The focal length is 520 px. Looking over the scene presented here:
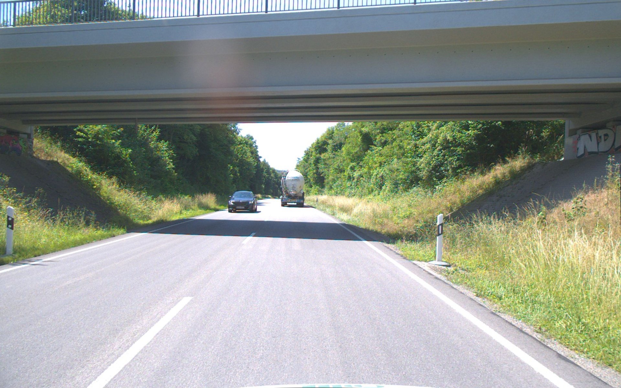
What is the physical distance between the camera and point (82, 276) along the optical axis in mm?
9200

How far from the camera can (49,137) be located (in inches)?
1305

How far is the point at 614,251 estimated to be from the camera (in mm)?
9702

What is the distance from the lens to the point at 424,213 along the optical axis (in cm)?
2694

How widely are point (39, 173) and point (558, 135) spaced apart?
87.3 feet

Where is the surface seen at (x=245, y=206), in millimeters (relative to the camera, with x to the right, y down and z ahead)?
(-5262, 1086, 38959)

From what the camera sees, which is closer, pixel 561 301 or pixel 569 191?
pixel 561 301

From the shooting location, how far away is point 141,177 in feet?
119

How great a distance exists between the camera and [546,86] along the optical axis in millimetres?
17307

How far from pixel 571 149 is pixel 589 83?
7.68m

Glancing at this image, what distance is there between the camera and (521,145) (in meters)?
29.6

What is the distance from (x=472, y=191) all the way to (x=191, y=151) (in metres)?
33.6

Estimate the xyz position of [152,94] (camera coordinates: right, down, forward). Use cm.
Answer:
(-622, -351, 1990)

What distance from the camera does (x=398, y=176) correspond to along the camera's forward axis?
3895 centimetres

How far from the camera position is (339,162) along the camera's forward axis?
7570 cm

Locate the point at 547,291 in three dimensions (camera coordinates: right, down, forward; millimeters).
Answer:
(3689, 1530, 8311)

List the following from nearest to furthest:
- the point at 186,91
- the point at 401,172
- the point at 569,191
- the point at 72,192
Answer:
the point at 569,191 → the point at 186,91 → the point at 72,192 → the point at 401,172

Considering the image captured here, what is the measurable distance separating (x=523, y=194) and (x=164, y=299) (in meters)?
17.3

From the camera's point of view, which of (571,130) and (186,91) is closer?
(186,91)

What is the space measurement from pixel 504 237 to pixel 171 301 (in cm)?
815

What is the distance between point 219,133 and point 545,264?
60.0 m

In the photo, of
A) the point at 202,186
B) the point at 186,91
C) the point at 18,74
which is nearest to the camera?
the point at 186,91

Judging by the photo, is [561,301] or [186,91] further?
[186,91]
